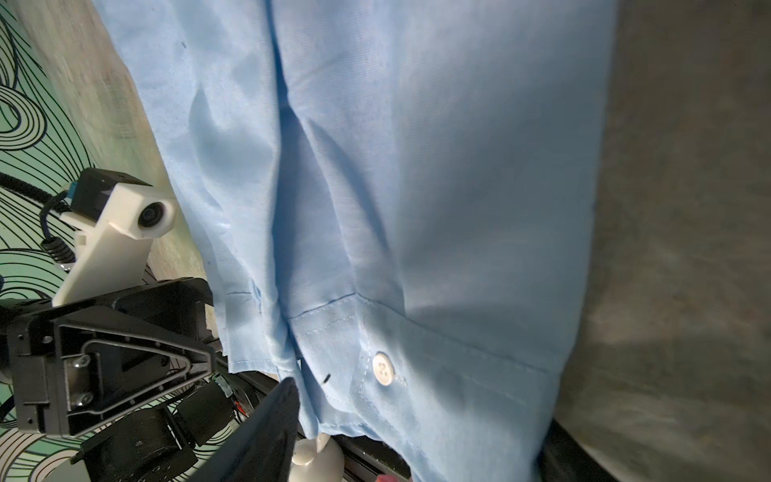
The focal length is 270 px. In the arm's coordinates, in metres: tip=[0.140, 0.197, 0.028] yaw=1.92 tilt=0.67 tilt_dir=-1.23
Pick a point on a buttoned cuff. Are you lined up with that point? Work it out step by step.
Buttoned cuff: at (417, 366)
Spot straight below the gripper: (404, 378)
Offset right in the picture ~ 0.005 m
Offset up in the picture ~ 0.009 m
Picture right, in the arm's axes = (cos(yaw), sin(yaw)) = (cos(1.92), sin(1.92)) = (-0.342, 0.940)
Picture up, in the arm's axes = (-sin(yaw), cos(yaw)) = (-0.940, -0.342)
Move = offset right * picture right + offset up * picture up = 0.005 * (-0.342, 0.940) + 0.009 * (-0.940, -0.342) = (-0.010, 0.002) m
New position = tip + move = (0.140, 0.197) + (-0.010, 0.002) = (0.130, 0.199) m
Distance to move = sqrt((-0.010)**2 + 0.002**2) = 0.010 m
Lined up (within 0.02 m)? 0.010 < 0.02, so yes
